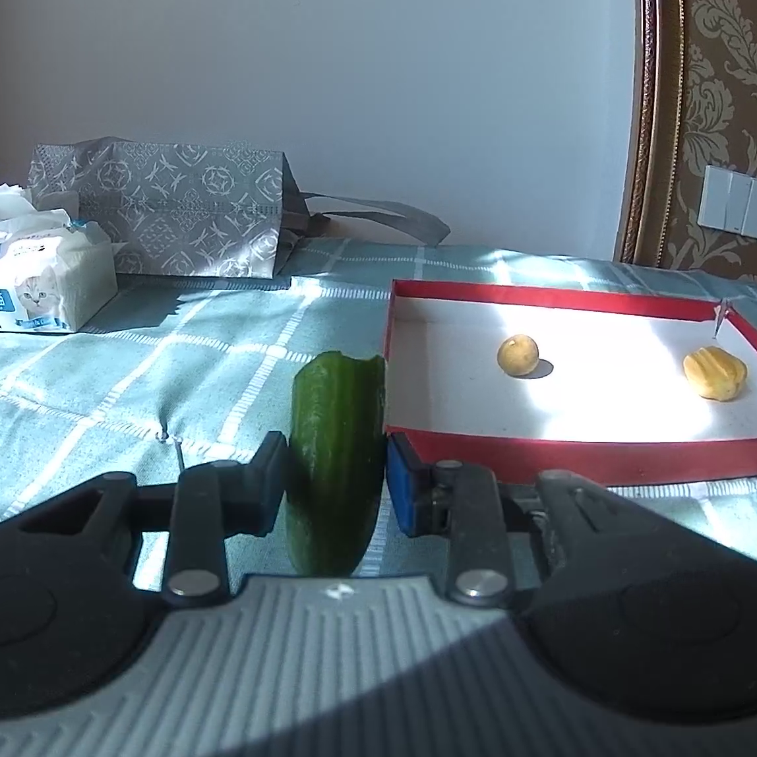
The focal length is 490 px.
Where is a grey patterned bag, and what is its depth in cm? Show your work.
Location: (170, 214)
Edges: (235, 277), (241, 143)
Size in the image = √((241 - 235)² + (277 - 143)²) = 134 px
Real size ≈ 12.0 cm
Distance = focal length × real size / size in the image = 490 × 12.0 / 134 = 43.9 cm
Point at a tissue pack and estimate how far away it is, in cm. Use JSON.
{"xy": [31, 287], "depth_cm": 33.5}
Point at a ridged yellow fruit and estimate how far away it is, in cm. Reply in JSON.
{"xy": [715, 372], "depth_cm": 27.5}
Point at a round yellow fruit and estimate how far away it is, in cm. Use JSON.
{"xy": [517, 356], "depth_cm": 30.0}
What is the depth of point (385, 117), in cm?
65.9
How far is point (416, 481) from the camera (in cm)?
11.0
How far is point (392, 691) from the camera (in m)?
0.041
